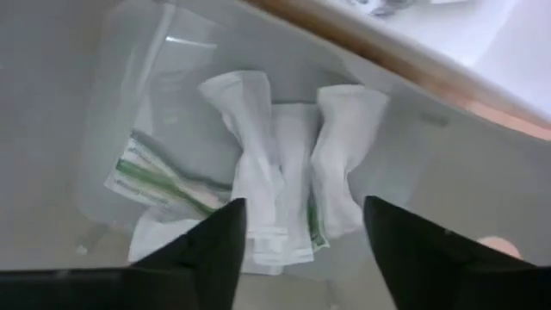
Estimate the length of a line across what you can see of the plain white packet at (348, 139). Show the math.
Real span: about 7.6 cm
Edge pixels: (338, 236), (354, 85)
Span in pixels = sqrt((354 - 338)^2 + (236 - 85)^2) = 152 px
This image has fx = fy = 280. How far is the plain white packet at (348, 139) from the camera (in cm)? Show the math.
Distance = focal length * real span / span in pixels = 280 * 7.6 / 152 = 14.0 cm
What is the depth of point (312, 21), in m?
0.077
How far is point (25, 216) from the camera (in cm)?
14.7
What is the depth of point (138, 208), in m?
0.151
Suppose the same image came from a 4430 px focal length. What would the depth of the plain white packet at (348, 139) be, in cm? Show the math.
Distance = focal length * real span / span in pixels = 4430 * 7.6 / 152 = 221.5 cm
